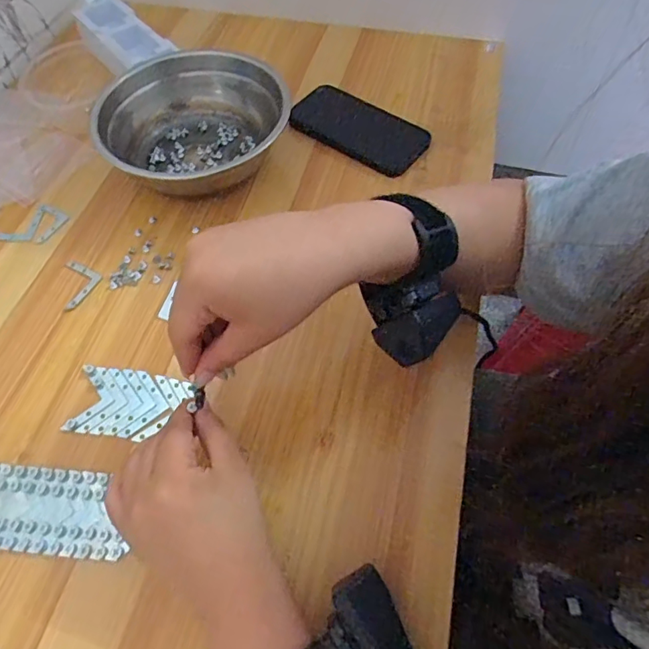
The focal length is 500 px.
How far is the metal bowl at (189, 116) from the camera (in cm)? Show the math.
Opposite edges: (90, 121), (288, 121)
Physical span across the view ≈ 19.8 cm
Span in the image = 288 - 90 = 198 px
Depth = focal length · physical span / span in the image = 500 · 19.8 / 198 = 50.0 cm
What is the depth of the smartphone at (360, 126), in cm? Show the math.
Opposite edges: (297, 102), (418, 160)
Physical span across the view ≈ 14.3 cm
Span in the image = √((418 - 297)² + (160 - 102)²) = 134 px
Depth = focal length · physical span / span in the image = 500 · 14.3 / 134 = 53.4 cm
